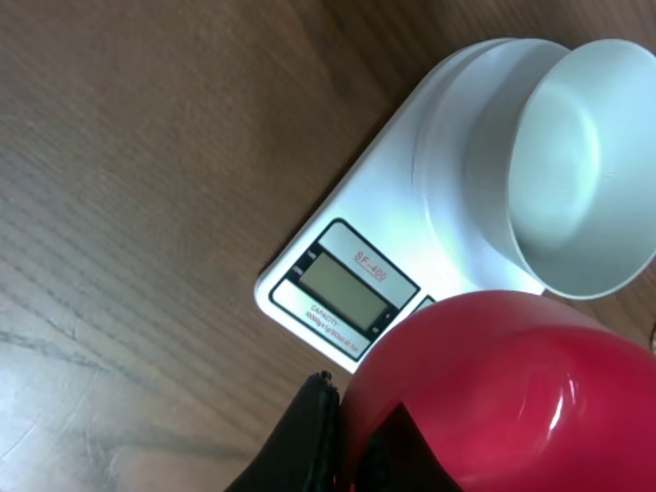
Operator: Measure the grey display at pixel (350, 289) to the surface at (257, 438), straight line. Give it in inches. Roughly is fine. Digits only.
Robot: 4
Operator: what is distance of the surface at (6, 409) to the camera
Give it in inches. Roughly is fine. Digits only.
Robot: 8
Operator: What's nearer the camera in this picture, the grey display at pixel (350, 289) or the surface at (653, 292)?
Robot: grey display at pixel (350, 289)
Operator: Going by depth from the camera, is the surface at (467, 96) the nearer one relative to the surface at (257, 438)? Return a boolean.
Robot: true
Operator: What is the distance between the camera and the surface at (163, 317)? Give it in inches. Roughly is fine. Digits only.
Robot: 9
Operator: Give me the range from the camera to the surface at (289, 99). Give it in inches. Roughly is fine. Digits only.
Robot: 9
